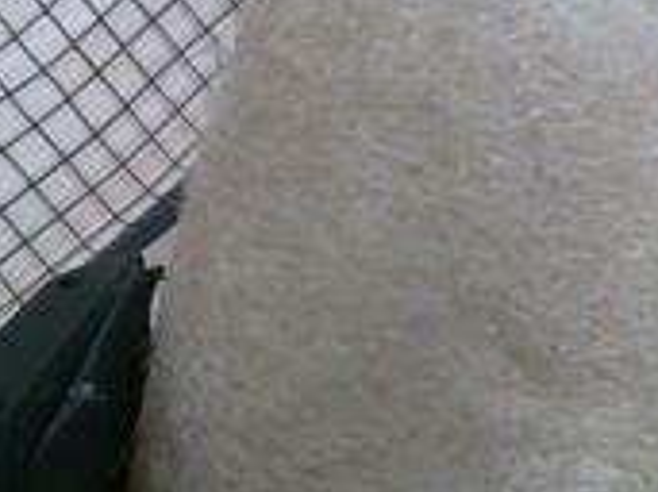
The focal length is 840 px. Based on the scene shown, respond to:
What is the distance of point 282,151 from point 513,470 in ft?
0.115

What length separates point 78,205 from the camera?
0.270 meters

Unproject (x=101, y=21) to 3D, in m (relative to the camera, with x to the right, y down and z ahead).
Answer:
(-0.074, -0.073, 0.274)

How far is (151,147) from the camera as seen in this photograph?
279 mm

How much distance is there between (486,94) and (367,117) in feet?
0.035

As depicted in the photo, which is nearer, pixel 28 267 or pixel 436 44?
pixel 436 44

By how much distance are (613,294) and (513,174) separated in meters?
0.014

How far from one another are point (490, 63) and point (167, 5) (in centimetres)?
22.9

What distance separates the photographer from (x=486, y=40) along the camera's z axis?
2.86 inches

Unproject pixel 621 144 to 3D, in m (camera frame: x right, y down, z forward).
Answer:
(0.026, -0.009, 0.073)

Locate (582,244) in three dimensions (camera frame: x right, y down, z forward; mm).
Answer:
(22, 0, 73)

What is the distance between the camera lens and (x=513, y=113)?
72 mm

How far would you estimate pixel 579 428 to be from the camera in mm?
72

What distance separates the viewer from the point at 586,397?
0.238ft

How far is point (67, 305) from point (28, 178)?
0.638 feet

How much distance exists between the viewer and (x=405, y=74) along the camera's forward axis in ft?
0.240

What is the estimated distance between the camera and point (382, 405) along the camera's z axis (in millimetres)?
73

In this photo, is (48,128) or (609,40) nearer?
(609,40)

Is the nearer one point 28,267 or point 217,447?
point 217,447

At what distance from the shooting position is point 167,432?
0.081 metres
